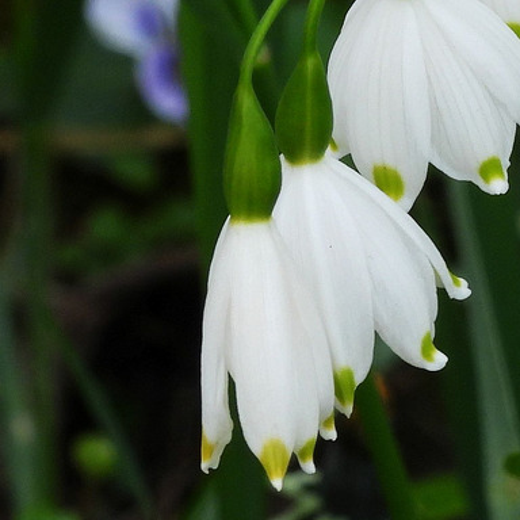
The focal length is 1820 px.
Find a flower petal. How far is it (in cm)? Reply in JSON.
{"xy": [328, 260], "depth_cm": 12.2}
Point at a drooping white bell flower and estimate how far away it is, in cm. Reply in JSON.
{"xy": [262, 354], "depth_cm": 12.0}
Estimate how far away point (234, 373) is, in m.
0.12
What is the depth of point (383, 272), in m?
0.12
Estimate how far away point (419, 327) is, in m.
0.12
